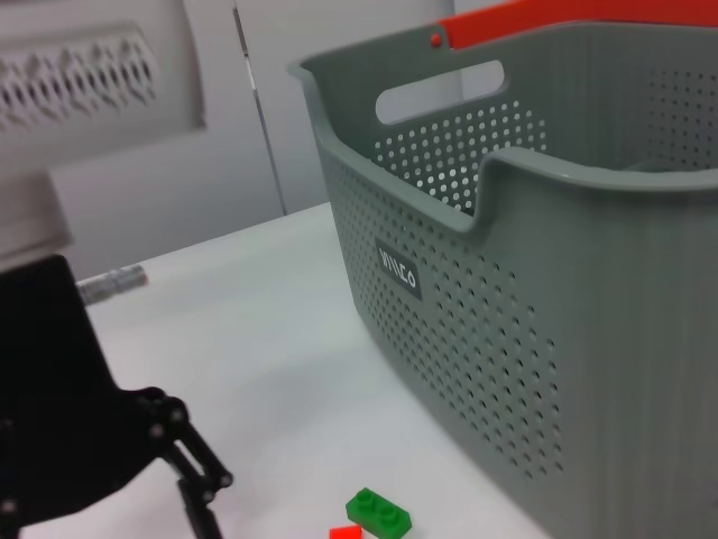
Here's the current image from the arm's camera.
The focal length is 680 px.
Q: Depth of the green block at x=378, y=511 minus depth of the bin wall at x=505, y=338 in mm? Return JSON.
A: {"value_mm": 61}
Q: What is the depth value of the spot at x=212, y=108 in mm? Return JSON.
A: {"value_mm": 761}
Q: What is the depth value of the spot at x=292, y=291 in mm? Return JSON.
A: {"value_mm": 583}
